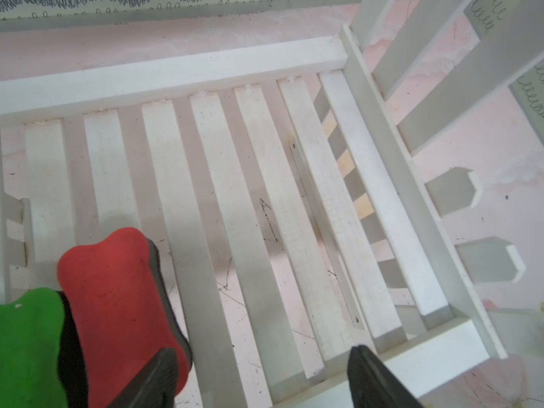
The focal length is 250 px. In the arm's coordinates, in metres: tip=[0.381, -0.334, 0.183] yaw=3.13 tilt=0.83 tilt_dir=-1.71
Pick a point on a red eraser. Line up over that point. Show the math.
Red eraser: pixel (118, 311)
Where the gripper would land: (254, 350)
Error right in the image ≈ -0.059 m
Error up in the image ≈ 0.017 m
Image right, in the arm's axes = (cos(yaw), sin(yaw)) = (cos(3.13), sin(3.13)) = (-1.000, 0.012)
Image up, in the arm's axes = (-sin(yaw), cos(yaw)) = (-0.012, -1.000)
Move = error right * image right + error up * image up = -0.059 * (-1.000, 0.012) + 0.017 * (-0.012, -1.000) = (0.059, -0.018) m
Target = tip + move = (0.381, -0.334) + (0.059, -0.018) = (0.440, -0.352) m
Distance to move = sqrt(0.059^2 + (-0.018)^2) = 0.062 m
Lined up already (within 0.02 m)? 0.062 >= 0.02, so no
